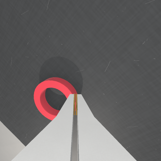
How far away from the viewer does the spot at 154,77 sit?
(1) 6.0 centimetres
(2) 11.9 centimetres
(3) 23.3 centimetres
3
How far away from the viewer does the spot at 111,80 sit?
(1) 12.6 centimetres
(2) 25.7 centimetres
2
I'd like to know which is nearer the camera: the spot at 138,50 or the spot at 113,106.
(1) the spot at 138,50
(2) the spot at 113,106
1
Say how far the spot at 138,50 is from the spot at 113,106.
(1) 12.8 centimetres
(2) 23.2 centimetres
1
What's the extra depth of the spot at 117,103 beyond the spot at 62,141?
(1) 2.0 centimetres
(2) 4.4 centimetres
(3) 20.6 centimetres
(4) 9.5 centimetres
3
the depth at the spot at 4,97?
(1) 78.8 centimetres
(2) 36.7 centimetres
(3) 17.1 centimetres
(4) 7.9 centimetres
2
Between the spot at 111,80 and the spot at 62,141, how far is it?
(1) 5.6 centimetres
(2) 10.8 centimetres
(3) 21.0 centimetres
3
